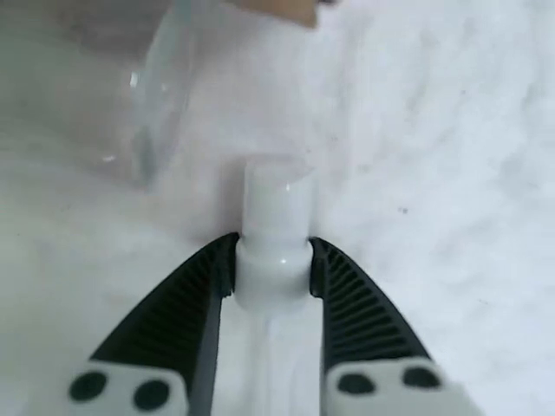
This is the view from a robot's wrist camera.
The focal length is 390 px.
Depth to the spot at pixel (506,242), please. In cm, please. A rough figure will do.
14
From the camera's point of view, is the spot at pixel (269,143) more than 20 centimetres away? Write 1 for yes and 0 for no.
0
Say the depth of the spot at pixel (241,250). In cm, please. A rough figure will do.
13
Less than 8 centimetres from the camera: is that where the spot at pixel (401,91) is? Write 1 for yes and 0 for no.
0
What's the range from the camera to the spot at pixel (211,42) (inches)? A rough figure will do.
4
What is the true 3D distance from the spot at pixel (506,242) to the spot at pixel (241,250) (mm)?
93
